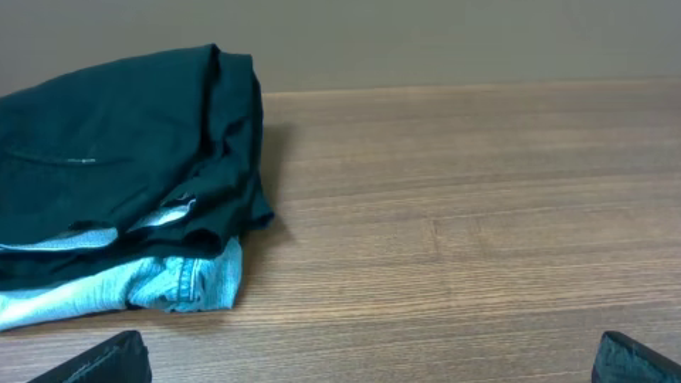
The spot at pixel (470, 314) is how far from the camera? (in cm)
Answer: 30.4 centimetres.
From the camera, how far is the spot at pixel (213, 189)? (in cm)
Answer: 34.5 centimetres.
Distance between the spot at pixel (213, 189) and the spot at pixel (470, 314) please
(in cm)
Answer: 20.3 centimetres.
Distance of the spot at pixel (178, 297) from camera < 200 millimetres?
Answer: No.
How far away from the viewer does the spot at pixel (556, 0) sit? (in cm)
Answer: 54.3 centimetres.
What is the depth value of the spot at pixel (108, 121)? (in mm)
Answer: 425 millimetres.
